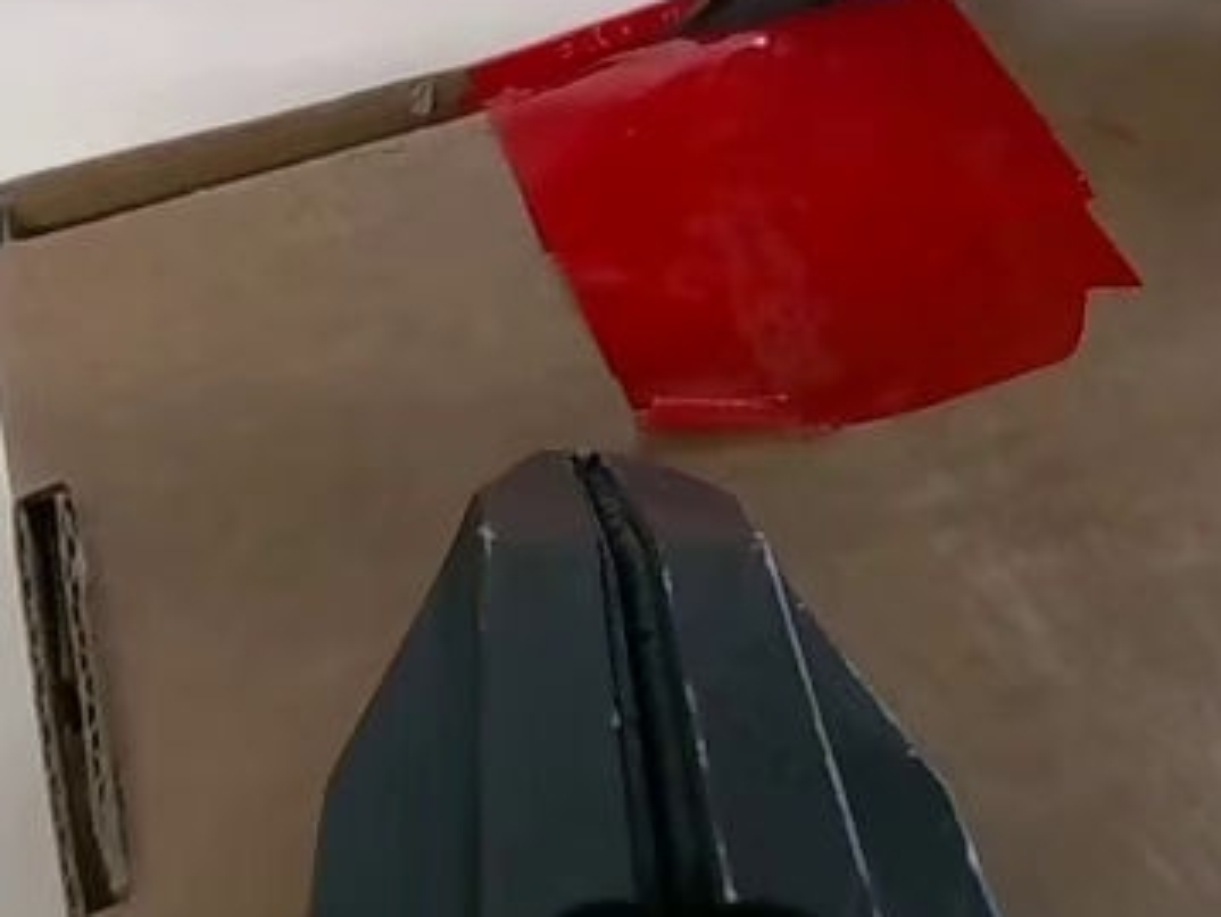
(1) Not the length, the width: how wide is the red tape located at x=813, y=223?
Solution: 5 centimetres.
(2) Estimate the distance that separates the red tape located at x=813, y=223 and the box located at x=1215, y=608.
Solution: 5 centimetres.
